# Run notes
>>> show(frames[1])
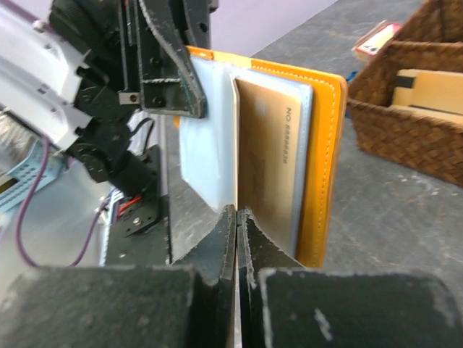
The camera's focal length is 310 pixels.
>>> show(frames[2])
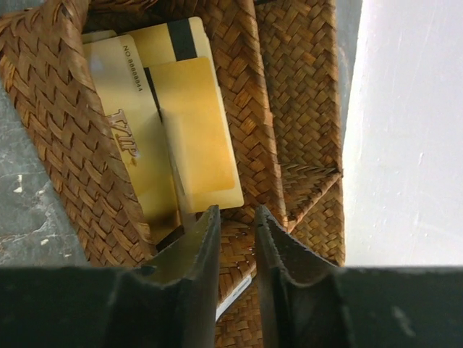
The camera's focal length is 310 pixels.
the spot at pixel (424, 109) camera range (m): 0.426
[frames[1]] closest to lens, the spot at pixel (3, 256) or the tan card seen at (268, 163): tan card seen at (268, 163)
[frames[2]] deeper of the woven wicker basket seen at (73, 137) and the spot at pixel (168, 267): woven wicker basket seen at (73, 137)
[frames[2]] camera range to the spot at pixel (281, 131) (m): 0.290
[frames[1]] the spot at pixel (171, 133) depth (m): 0.631
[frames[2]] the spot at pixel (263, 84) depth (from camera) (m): 0.167
